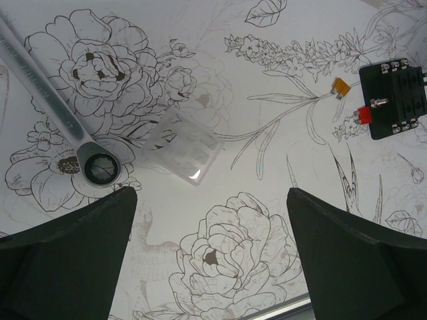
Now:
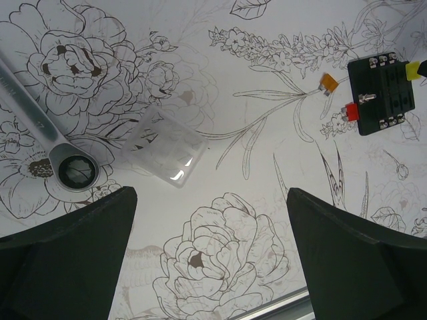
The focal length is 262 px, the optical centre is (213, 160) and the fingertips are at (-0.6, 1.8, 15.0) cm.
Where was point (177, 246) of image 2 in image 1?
[193, 243]
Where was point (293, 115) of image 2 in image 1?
[305, 118]
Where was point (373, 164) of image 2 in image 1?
[386, 167]
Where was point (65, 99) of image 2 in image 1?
[91, 101]
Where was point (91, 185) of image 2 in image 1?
[113, 182]
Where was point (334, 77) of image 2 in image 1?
[346, 82]
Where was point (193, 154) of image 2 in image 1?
[210, 154]
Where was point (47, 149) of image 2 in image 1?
[75, 147]
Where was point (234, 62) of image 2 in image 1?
[248, 67]
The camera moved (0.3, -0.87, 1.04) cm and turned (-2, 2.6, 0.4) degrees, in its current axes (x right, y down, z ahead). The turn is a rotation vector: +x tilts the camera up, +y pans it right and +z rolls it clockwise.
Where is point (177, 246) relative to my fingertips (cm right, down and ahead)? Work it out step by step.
Match in image 1: (193, 243)
Lens distortion: small
With the camera's turn undone = (193, 243) rotated by (2, -2.6, -0.4) degrees = (182, 234)
Shift in y = 234 − 246 = -12 px
Pixels from centre = 234 − 160 = 74 px
Depth = (focal length × move down − pixels from centre × move ahead) ÷ shift = (262 × (-0.87) − 74 × 1.04) ÷ (-12) = (-227.94 − 76.96) ÷ (-12) = -304.9 ÷ (-12) = 25.4 cm
Right of the camera = (x − centre x) × depth ÷ focal length = (177 − 213) × 25.4 ÷ 262 = -3.5 cm
Down from the camera = (y − centre y) × depth ÷ focal length = (246 − 160) × 25.4 ÷ 262 = 8.3 cm
From the fingertips = (right, down, depth) − fingertips = (-3.5, 8.3, 25.4) − (-0.6, 1.8, 15.0) = (-2.9, 6.5, 10.4) cm
Would the fingertips close on that exact spot? no
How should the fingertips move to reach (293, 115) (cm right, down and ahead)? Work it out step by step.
Match in image 1: (305, 118)
Lens distortion: small
With the camera's turn undone = (305, 118) rotated by (2, -2.6, -0.4) degrees = (292, 109)
Shift in y = 109 − 115 = -6 px, too small to triangulate
Estimated depth ≈ 27.4 cm
Right of the camera = (x − centre x) × depth ÷ focal length = (293 − 213) × 27.4 ÷ 262 = 8.4 cm
Down from the camera = (y − centre y) × depth ÷ focal length = (115 − 160) × 27.4 ÷ 262 = -4.7 cm
From the fingertips = (right, down, depth) − fingertips = (8.4, -4.7, 27.4) − (-0.6, 1.8, 15.0) = (9.0, -6.5, 12.4) cm
Would the fingertips close on that exact spot? no
